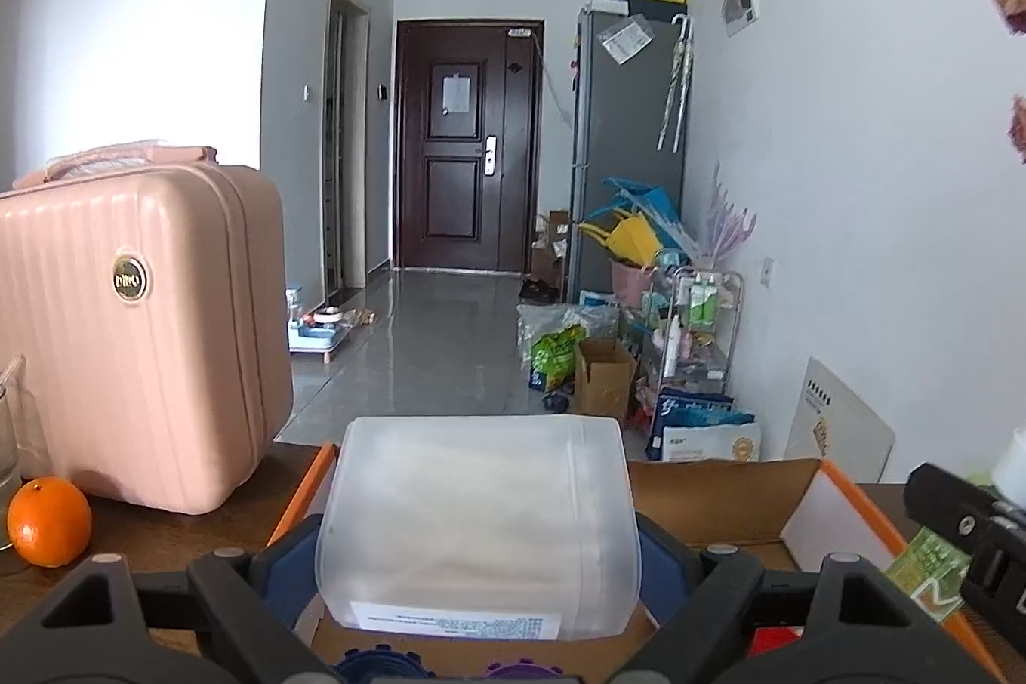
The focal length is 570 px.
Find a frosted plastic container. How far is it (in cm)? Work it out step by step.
Pixel: (495, 526)
Edges: (322, 527), (636, 527)
Apparent span = 636 - 322 = 314 px
True span ≈ 7.6 cm
Distance from the camera = focal length × true span / apparent span = 570 × 7.6 / 314 = 13.8 cm
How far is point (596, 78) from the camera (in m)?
2.42
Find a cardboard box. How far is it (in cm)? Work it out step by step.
Pixel: (604, 366)
Edges: (576, 377), (632, 382)
Apparent span = √((632 - 576)² + (382 - 377)²) = 56 px
True span ≈ 21.9 cm
Distance from the camera = focal length × true span / apparent span = 570 × 21.9 / 56 = 222.9 cm
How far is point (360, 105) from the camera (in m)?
3.45
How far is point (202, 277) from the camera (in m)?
0.29
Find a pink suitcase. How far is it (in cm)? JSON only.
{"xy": [130, 270], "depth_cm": 27.2}
